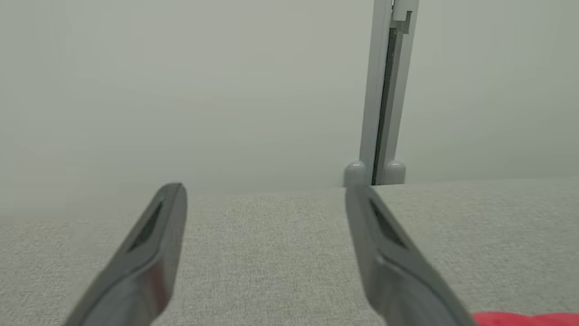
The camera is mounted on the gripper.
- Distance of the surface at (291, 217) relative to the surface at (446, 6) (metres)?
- 0.491 metres
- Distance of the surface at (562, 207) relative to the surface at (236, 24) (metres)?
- 0.502 metres
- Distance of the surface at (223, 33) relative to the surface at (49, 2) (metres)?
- 0.267 metres
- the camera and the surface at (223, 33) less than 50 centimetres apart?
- No
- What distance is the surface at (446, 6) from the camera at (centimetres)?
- 65.6 centimetres
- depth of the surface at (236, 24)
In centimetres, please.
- 63.6 centimetres
